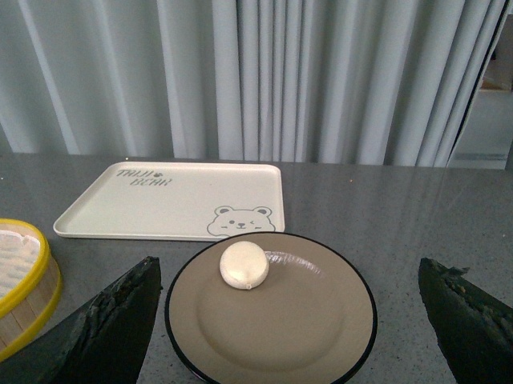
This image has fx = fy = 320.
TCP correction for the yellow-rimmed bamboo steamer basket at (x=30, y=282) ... 252 mm left, 181 mm down.
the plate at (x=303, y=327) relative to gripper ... 42 mm right, 227 mm down, 152 mm forward.
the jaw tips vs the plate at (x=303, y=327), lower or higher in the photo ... Higher.
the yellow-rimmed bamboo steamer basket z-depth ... 340 mm.
